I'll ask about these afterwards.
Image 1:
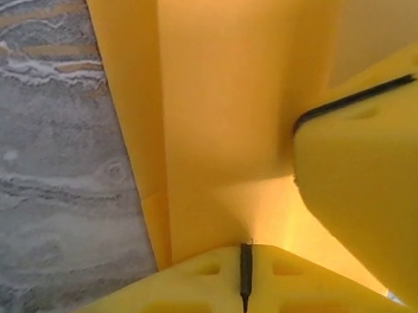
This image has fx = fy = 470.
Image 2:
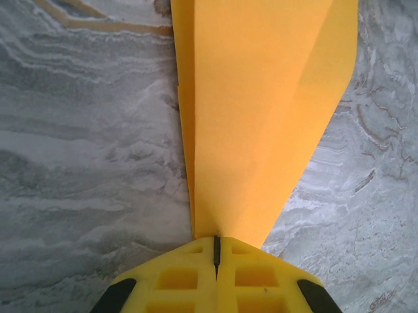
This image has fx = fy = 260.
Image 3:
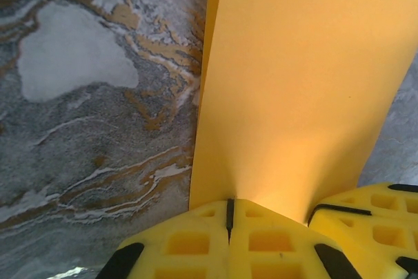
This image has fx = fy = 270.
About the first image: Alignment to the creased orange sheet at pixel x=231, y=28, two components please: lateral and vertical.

3 mm to the left, then 45 mm up.

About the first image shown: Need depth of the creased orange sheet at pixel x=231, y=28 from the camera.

89 mm.

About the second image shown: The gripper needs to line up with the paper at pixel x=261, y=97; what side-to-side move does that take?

16 mm to the right.

